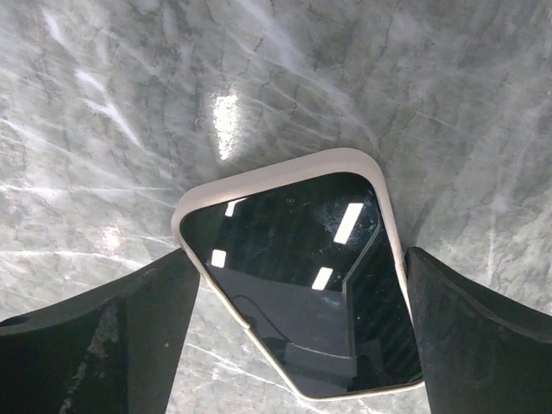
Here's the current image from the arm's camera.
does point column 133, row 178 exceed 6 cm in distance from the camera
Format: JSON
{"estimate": true}
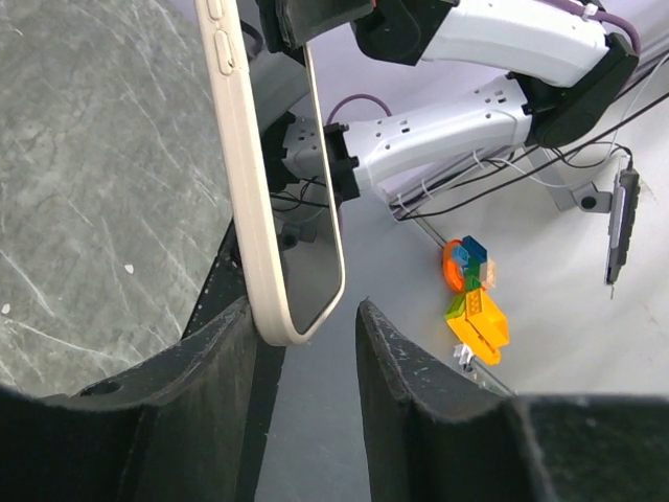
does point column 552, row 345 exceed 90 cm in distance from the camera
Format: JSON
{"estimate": true}
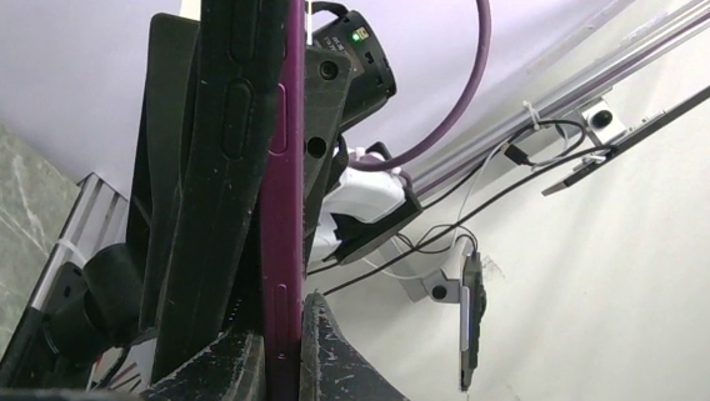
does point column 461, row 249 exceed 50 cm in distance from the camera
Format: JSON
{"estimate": true}
